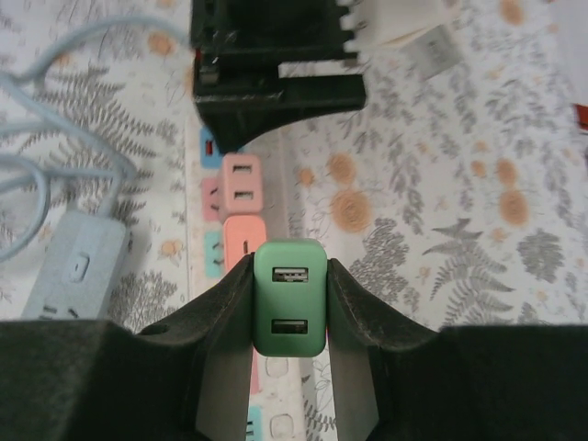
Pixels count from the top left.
To land on the teal two-port plug, should the white power strip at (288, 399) move up or down on screen? up
Is the teal two-port plug skinnier than 3.1 cm? yes
which direction in depth does the teal two-port plug travel to get to the white power strip: farther from the camera or closer to it? farther
